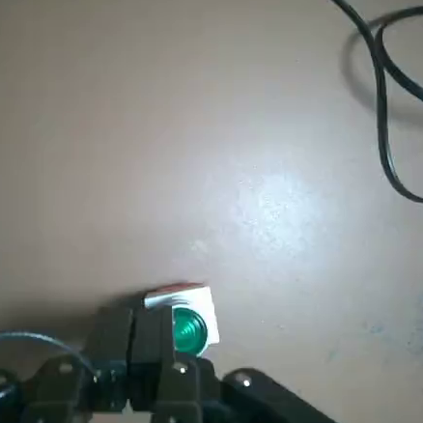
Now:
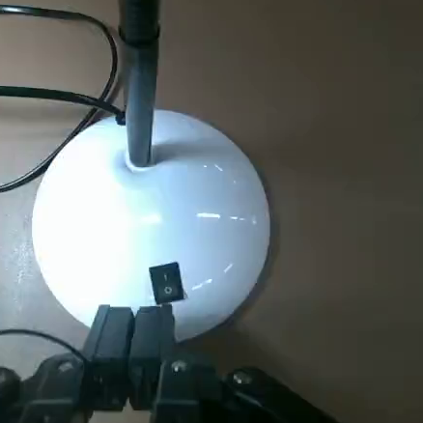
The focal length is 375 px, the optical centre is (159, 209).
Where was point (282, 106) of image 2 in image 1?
out of view
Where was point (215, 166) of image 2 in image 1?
out of view
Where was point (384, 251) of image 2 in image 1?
out of view
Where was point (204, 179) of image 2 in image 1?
out of view
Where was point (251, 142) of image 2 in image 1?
out of view
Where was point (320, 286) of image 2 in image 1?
out of view
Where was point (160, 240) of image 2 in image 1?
out of view
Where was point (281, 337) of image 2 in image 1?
out of view
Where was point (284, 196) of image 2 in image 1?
out of view
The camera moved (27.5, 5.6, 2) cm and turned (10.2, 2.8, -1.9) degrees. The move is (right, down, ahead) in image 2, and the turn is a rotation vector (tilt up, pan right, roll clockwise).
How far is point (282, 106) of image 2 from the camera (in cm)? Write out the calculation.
Match in image 1: out of view, so can't triangulate
Depth by eye ≈ 24.7 cm
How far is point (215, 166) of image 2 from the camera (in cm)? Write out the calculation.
Match in image 1: out of view, so can't triangulate
Depth by eye ≈ 22.6 cm
